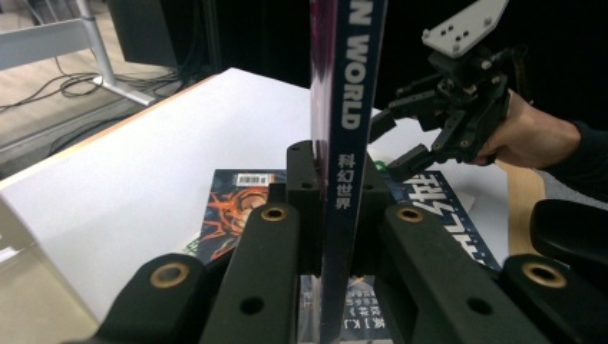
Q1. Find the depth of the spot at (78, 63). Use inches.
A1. 82.2 inches, roughly.

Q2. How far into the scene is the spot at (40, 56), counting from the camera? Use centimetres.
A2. 153.9 centimetres.

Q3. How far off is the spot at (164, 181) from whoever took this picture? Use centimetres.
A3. 36.0 centimetres from the camera.

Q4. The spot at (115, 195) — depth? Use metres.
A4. Approximately 0.338 metres.

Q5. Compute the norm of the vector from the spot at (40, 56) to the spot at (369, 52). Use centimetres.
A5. Somewhere around 206.4 centimetres.

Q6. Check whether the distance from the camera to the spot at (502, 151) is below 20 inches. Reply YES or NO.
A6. YES.

